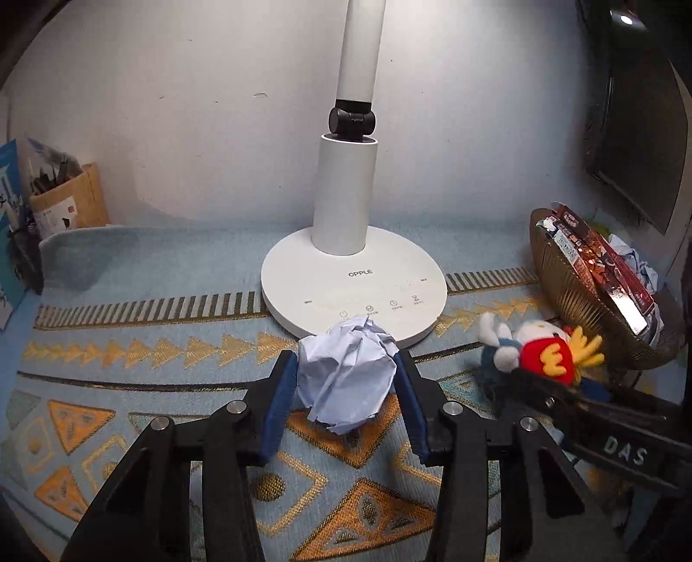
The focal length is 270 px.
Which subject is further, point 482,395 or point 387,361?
point 482,395

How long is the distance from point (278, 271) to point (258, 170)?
0.123 meters

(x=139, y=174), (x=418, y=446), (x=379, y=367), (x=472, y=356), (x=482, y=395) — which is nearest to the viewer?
(x=418, y=446)

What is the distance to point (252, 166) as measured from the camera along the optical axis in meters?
0.245

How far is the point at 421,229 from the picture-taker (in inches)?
12.71

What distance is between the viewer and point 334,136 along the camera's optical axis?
18.0cm

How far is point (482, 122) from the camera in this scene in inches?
9.92

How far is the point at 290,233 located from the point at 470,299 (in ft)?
0.651

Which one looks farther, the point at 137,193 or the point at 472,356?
the point at 137,193

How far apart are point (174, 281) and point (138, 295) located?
1.56 inches

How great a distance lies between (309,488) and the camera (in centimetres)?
10.7

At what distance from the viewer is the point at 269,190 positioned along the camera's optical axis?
26.6 cm

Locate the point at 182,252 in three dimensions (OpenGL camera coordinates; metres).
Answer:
(-0.168, 0.038, -0.240)

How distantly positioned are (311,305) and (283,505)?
0.131m

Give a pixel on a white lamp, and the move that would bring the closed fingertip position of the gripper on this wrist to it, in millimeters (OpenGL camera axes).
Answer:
[353,277], offset (8, 44, -82)

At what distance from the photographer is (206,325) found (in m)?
0.181

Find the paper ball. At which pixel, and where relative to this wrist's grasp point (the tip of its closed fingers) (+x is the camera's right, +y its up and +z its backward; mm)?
(346, 372), offset (2, -1, 23)

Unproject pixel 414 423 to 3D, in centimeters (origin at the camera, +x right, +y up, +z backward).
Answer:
(2.3, -4.4, -7.7)

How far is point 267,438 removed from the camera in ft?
0.219
